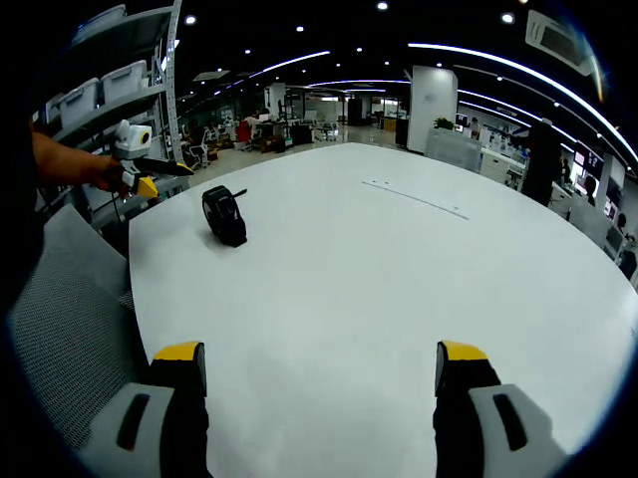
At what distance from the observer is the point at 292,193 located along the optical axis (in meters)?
0.49

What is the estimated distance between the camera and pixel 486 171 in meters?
2.03

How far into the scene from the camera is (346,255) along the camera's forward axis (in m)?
0.30

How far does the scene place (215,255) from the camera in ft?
1.00

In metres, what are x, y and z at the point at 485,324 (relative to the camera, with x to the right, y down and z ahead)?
(0.200, 0.095, 0.187)

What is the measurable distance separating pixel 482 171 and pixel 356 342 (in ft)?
9.93

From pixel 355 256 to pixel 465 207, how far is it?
0.37 m

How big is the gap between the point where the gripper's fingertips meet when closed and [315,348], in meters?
0.07

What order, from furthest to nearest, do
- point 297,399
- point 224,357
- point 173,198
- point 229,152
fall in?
point 229,152 → point 173,198 → point 224,357 → point 297,399

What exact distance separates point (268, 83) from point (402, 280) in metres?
7.06

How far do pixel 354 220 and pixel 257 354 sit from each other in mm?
279

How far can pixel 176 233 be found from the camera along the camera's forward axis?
36.3cm

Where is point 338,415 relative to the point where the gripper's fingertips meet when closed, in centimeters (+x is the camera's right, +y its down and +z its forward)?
(0.9, 7.7, 0.7)

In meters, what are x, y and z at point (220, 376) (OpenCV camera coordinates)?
(-0.096, 0.124, 0.156)

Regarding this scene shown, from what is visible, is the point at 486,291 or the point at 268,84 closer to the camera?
the point at 486,291

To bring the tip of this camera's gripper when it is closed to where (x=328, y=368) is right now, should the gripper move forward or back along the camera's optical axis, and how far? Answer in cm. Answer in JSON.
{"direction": "forward", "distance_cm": 4.4}

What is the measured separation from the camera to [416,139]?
4.57 m

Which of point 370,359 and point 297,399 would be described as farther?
point 370,359

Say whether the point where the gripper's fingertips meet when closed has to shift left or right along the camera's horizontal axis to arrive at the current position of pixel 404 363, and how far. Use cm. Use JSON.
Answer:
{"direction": "right", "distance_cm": 7.4}

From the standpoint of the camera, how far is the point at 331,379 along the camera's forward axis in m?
0.16

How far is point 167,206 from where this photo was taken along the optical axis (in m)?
0.48

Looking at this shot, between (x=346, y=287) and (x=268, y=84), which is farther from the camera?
(x=268, y=84)

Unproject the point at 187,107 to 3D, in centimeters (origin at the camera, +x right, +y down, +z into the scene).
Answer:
(-405.6, -422.7, 434.9)

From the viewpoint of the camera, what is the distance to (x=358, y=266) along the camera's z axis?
281 mm

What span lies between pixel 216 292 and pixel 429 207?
0.45 m

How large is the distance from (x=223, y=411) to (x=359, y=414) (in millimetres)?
117

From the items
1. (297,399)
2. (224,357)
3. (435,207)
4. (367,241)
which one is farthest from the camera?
(435,207)
